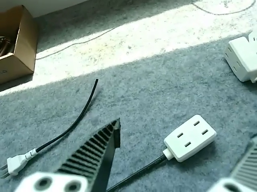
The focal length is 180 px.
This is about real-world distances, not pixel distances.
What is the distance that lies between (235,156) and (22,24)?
0.42 m

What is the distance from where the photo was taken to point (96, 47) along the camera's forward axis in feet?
1.07

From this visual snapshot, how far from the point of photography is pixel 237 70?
0.748 feet

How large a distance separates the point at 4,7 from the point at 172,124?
44.7 centimetres

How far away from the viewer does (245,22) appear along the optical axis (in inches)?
10.77

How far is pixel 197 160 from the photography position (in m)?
0.20

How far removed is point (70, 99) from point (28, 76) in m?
0.11

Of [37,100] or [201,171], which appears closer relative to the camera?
[201,171]

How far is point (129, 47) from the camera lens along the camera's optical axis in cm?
30.7

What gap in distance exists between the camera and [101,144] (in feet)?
0.34

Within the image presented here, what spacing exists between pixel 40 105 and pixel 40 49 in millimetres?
135

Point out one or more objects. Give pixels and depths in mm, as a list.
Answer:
- white outlet socket (189,138): 193 mm

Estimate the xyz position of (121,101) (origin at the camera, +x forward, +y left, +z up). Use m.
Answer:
(0.258, 0.010, -0.007)

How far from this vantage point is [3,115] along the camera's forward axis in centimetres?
29.9

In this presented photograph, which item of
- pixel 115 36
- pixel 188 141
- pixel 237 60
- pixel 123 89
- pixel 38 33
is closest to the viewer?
pixel 188 141

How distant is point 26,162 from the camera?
0.786ft

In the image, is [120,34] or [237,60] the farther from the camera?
[120,34]

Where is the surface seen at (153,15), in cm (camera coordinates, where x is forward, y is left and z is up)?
(33.0, -4.5, 14.7)
